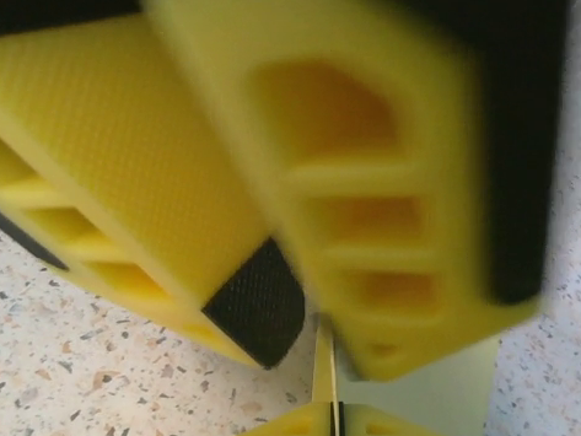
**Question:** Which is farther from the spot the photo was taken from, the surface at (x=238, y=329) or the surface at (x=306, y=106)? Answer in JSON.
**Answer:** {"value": "surface at (x=238, y=329)"}

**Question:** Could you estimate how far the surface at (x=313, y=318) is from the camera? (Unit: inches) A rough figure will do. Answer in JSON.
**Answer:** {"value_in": 6}

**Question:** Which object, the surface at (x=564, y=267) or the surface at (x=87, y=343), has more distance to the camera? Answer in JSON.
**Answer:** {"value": "surface at (x=564, y=267)"}

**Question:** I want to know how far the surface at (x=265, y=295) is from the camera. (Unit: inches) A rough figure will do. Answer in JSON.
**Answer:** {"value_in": 3}

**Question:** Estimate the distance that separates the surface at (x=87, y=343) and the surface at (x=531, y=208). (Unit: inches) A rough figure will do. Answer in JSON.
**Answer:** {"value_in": 5}

